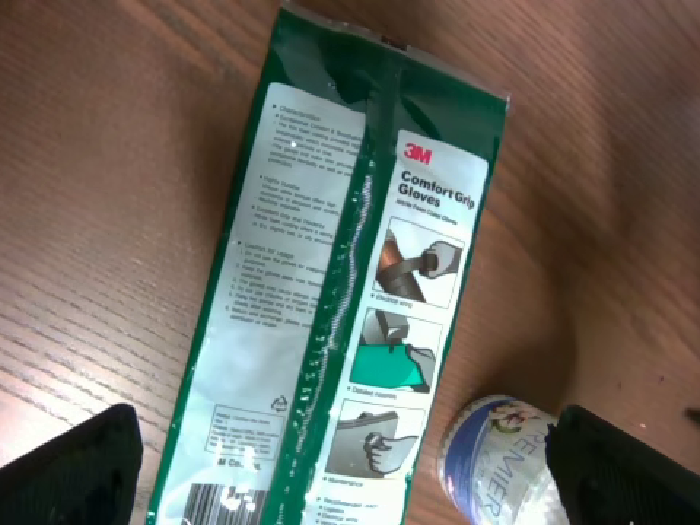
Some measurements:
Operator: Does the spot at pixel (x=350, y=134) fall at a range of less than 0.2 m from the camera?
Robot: no
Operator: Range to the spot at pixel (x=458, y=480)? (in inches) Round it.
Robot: about 10 in
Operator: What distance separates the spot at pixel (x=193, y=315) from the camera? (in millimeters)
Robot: about 232 mm
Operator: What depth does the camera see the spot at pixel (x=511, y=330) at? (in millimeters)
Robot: about 291 mm
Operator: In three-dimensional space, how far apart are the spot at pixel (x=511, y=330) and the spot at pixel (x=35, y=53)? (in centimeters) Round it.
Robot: about 29 cm
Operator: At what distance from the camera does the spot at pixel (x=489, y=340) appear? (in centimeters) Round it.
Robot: about 29 cm
